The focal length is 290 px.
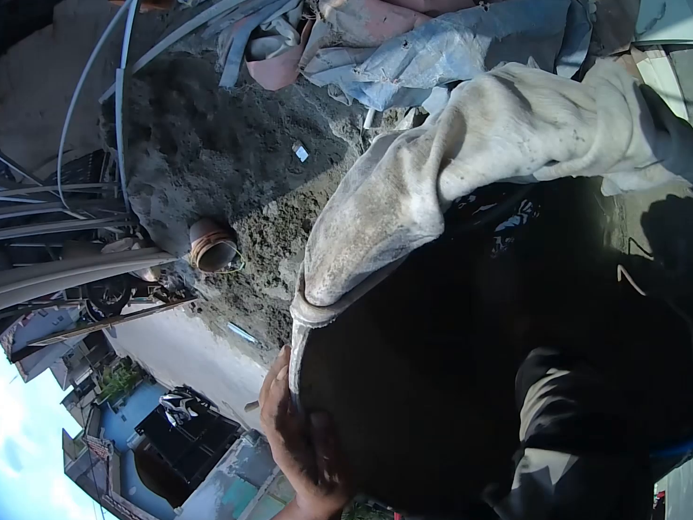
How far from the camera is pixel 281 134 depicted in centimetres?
131.7

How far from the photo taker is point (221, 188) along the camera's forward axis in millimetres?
1724

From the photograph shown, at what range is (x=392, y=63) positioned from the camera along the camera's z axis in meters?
0.434

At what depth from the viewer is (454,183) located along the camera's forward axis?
3.71 inches

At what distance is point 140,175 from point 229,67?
1.453m

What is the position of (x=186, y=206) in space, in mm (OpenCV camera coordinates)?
(-1099, -367, 1749)

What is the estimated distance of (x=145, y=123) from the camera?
4.050ft

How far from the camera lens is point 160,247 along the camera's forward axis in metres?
1.934

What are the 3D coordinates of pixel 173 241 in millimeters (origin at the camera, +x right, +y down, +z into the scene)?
(-1341, -146, 1958)

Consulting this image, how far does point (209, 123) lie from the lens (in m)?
1.440

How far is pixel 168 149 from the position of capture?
149.0 cm

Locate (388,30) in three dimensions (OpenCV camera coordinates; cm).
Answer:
(7.6, -44.8, 43.0)

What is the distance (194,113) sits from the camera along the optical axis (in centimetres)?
138.6

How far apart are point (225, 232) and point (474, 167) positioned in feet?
6.191

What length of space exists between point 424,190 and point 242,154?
5.397 ft

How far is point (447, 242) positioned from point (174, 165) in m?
1.828

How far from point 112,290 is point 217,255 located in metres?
1.672
